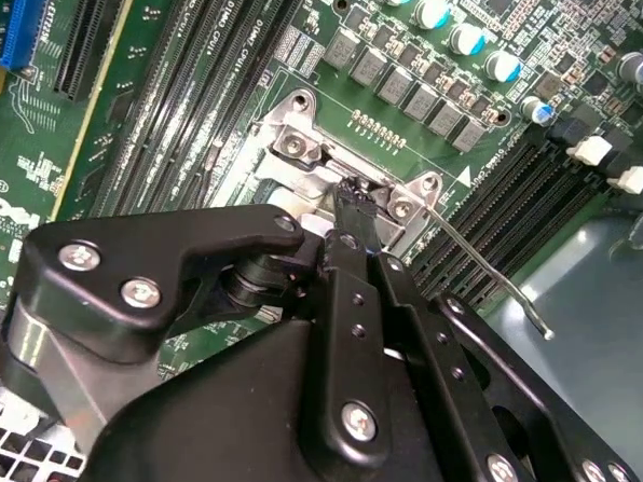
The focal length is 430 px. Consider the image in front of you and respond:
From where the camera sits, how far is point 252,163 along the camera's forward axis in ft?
0.505

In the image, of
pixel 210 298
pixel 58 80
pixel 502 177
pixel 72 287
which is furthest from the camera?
pixel 502 177

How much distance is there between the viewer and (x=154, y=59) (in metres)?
0.136

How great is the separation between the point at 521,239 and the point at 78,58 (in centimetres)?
17.0

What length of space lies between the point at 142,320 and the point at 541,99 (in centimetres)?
14.2

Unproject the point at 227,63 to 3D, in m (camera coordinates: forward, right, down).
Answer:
(0.137, -0.031, -0.058)

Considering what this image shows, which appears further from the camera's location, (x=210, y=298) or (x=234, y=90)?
(x=234, y=90)

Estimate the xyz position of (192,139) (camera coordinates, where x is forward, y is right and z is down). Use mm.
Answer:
(149, -46, -36)

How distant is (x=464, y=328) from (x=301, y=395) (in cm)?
5.7

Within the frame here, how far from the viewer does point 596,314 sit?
6.03 inches

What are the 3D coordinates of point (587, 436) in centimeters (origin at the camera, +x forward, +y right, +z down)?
(9.1, 5.6, 4.1)

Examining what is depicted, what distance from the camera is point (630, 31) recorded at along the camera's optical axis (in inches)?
5.26

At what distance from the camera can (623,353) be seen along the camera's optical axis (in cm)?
13.9

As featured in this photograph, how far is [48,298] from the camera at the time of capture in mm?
65

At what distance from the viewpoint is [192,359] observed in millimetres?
208

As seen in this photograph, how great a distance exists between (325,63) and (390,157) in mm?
40

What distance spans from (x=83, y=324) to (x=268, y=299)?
5.2 cm

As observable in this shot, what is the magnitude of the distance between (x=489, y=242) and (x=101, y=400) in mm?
149

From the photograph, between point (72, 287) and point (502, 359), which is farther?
point (502, 359)

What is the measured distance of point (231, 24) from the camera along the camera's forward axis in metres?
0.130

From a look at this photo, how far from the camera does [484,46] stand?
0.444ft

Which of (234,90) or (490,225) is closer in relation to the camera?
(234,90)

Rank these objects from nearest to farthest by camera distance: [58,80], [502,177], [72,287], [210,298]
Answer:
[72,287]
[210,298]
[58,80]
[502,177]
